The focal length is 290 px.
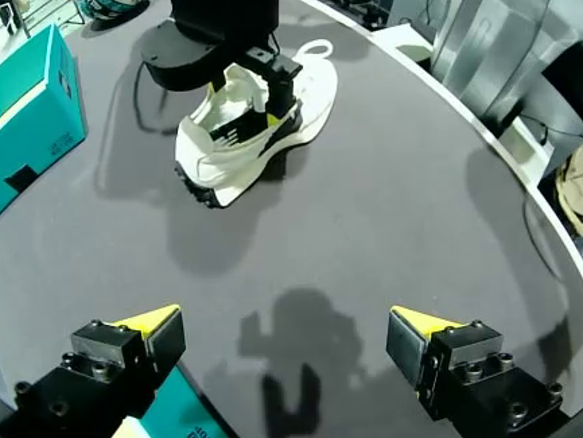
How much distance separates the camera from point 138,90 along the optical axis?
1.464ft

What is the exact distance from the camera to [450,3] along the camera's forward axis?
1.807ft

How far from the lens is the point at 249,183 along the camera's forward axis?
1.214 ft

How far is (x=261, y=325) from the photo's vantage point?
31.1 centimetres

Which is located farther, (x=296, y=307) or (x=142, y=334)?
(x=296, y=307)

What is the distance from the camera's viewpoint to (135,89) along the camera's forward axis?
0.45 metres

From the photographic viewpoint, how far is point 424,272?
0.34 metres

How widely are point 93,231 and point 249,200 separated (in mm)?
239

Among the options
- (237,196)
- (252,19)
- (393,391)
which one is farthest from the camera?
(237,196)

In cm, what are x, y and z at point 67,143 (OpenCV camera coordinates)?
(-39.8, -12.9, 37.7)

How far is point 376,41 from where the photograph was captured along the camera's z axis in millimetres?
534

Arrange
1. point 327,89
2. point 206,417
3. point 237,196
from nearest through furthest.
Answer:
point 206,417 → point 237,196 → point 327,89

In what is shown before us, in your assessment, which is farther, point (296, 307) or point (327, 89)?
point (327, 89)

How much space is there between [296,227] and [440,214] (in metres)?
0.21

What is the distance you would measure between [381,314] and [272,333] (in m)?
0.13

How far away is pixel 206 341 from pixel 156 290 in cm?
8.9

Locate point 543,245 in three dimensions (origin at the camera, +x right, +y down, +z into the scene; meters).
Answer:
(0.447, 0.053, 0.358)

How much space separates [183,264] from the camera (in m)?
0.33

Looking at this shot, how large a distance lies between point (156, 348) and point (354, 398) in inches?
11.15

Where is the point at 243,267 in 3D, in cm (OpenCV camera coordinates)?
(-5.8, 5.8, 33.6)

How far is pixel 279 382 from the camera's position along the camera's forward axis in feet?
0.94

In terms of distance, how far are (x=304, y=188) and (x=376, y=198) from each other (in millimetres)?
99

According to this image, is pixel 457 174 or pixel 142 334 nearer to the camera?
pixel 142 334
